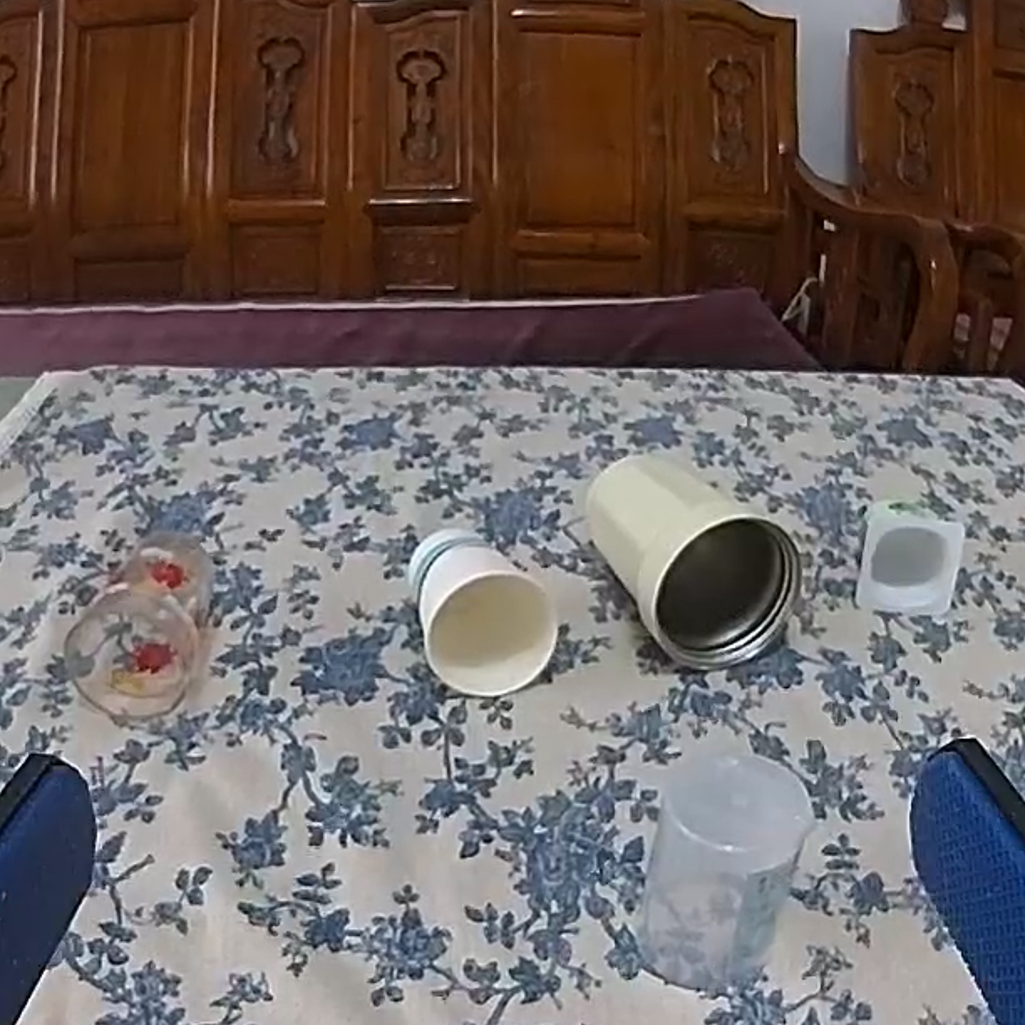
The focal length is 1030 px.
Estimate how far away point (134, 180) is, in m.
1.516
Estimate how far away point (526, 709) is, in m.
0.523
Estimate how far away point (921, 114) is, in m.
1.555
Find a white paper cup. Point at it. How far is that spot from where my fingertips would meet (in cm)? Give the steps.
Where the fingertips would meet: at (503, 736), depth ≈ 13.1 cm
White paper cup: at (484, 612), depth ≈ 52.0 cm
Ahead = object depth − fingertip depth = 52.0 − 13.1 = 38.9 cm
Right of the fingertips ≈ -1.0 cm
Down from the fingertips ≈ 3.8 cm
Total distance = √(ahead² + right² + down²) = √(38.9² + (-1.0)² + 3.8²) = 39.1 cm
